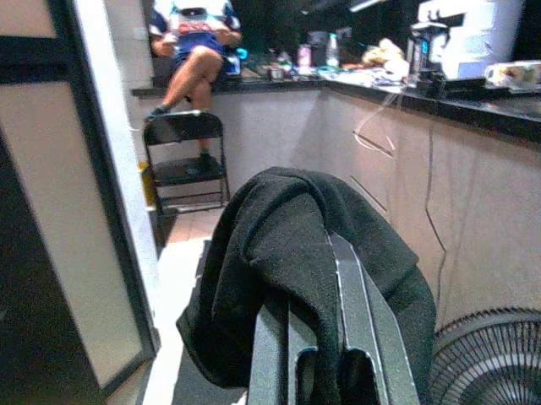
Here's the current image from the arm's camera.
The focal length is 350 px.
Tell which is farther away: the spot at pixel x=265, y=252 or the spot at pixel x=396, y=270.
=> the spot at pixel x=396, y=270
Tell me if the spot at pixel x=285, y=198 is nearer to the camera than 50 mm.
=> no
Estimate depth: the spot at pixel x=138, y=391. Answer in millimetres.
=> 993 mm
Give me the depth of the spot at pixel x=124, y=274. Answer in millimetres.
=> 962 mm
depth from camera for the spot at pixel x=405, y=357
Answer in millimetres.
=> 67 mm
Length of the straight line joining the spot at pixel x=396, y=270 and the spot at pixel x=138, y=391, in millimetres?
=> 1113 mm
